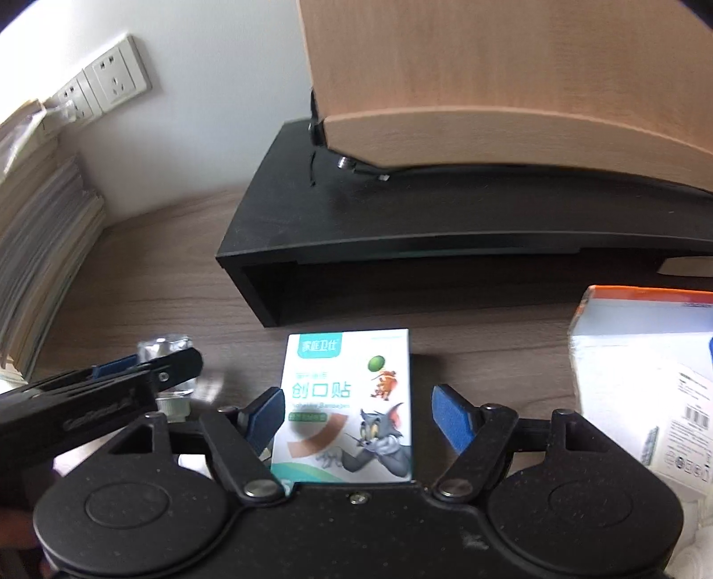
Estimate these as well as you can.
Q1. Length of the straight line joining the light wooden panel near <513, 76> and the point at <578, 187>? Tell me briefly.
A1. Roughly 0.083 m.

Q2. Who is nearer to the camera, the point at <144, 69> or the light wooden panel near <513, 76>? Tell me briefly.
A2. The light wooden panel near <513, 76> is nearer.

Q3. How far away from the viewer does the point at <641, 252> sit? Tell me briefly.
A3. The camera is 0.217 m from the point at <641, 252>.

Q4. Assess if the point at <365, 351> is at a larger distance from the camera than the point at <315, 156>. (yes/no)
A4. no

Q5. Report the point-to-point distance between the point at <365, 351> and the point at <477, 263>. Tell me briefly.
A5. Somewhere around 0.126 m.

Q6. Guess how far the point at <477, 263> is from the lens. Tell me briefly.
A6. 0.247 m.

